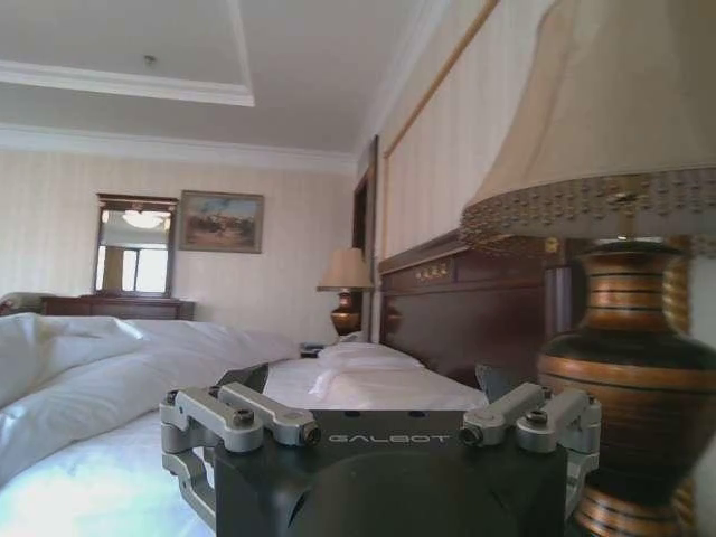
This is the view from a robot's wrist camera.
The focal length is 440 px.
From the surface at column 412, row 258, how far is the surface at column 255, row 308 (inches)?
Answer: 103.2 in
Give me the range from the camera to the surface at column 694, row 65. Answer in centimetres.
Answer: 40.1 cm
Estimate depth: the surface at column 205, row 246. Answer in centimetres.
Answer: 434.5 cm
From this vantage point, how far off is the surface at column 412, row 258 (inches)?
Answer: 83.6 in
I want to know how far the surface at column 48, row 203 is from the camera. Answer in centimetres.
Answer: 415.0 cm
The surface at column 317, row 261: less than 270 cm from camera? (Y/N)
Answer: N
